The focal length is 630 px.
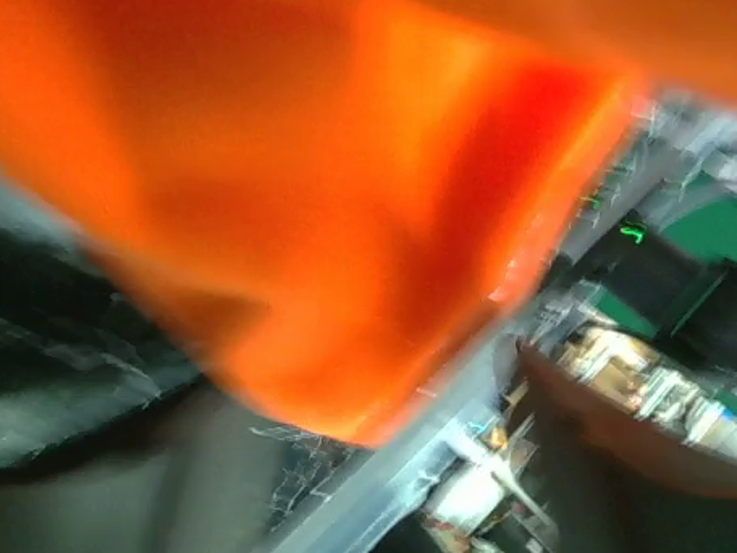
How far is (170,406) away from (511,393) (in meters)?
0.068

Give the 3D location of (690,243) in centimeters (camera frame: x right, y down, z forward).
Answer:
(36.7, -3.8, 69.8)

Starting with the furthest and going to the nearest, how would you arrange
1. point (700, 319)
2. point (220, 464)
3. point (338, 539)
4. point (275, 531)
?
point (338, 539) > point (700, 319) > point (275, 531) > point (220, 464)

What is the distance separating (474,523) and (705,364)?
2.503ft

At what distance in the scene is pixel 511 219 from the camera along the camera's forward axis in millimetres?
113

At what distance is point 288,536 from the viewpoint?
1.164ft

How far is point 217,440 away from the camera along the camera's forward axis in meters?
0.095

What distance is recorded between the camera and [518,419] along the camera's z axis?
123 millimetres

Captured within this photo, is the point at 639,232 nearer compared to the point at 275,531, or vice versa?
the point at 275,531

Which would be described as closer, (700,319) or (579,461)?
(579,461)

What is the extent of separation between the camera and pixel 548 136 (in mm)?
103

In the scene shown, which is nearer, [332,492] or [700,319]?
[332,492]

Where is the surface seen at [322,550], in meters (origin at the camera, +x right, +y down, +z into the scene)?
(-0.035, 0.211, 0.491)

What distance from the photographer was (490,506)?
43.02 inches

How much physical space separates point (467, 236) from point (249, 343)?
0.044 m

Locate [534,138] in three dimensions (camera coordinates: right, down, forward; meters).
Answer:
(0.028, -0.023, 0.104)

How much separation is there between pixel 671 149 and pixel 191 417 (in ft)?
1.527

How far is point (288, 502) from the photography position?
30.0cm

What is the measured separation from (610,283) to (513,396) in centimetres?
38.2

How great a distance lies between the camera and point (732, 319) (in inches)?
16.47

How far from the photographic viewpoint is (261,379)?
0.389ft

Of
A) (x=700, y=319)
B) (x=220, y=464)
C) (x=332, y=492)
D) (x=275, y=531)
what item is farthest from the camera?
(x=700, y=319)

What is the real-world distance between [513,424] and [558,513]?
3.6 cm
